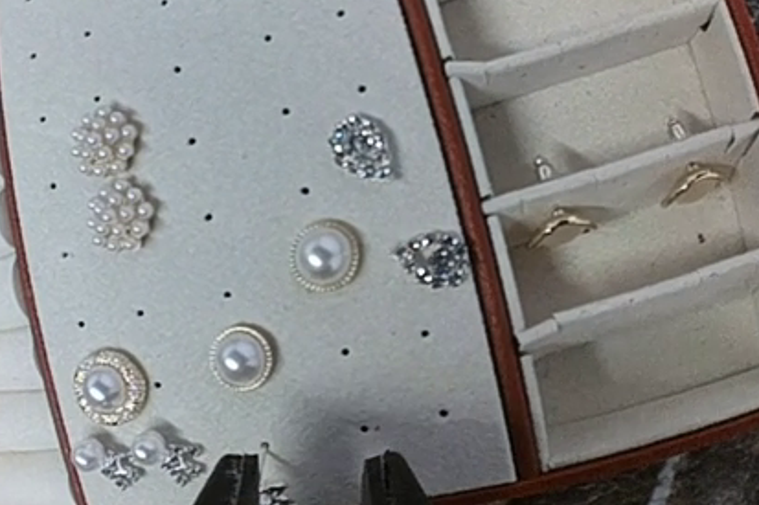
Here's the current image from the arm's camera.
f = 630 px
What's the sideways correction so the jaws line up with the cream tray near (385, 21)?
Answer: Right: 13 millimetres.
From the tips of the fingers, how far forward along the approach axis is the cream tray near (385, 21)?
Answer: 47 millimetres.
